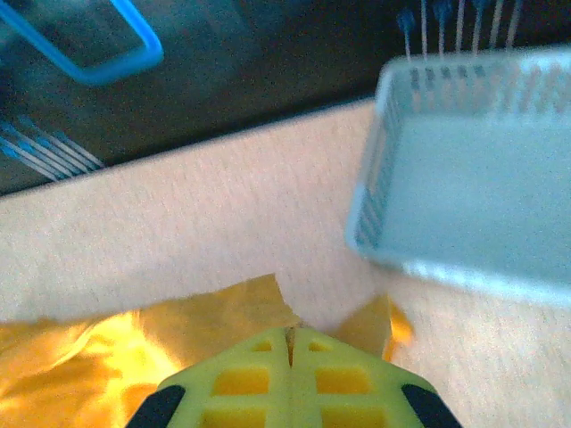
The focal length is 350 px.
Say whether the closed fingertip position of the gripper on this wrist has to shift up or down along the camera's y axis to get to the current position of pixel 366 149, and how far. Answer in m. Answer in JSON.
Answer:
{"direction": "up", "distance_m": 0.099}

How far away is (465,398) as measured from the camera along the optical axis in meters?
0.294

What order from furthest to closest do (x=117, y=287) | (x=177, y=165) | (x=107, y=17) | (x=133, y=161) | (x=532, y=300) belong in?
(x=133, y=161)
(x=177, y=165)
(x=117, y=287)
(x=107, y=17)
(x=532, y=300)

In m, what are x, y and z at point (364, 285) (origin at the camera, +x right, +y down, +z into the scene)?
(0.080, 0.070, 0.361)

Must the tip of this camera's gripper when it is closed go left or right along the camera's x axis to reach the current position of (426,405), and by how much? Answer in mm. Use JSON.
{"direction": "right", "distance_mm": 22}

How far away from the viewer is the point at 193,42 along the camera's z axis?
389mm

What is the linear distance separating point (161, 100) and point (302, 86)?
190mm

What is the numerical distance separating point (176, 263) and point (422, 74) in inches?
14.36

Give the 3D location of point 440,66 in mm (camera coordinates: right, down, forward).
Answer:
(150, -148, 340)

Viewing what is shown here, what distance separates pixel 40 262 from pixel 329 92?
0.515m

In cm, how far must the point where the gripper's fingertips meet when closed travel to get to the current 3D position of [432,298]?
28.0

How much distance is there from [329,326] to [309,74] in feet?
0.988

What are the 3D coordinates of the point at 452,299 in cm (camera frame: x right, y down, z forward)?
(15.6, 7.7, 32.7)

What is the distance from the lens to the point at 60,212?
0.582m

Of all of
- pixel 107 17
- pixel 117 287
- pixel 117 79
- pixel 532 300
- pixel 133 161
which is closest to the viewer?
pixel 532 300

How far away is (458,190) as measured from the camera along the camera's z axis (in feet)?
1.186

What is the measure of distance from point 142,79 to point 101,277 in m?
0.277

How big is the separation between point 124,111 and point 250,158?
7.38 inches

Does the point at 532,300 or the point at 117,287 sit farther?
the point at 117,287

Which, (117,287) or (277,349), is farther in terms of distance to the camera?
(117,287)

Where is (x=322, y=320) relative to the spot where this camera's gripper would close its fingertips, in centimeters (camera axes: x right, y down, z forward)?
(3.6, 7.2, 26.9)

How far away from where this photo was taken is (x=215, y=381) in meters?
0.067

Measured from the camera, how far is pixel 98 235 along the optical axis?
0.528m

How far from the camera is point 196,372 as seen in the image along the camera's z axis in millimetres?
68

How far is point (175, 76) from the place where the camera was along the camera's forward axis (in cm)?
43.0

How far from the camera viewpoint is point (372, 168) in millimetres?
324
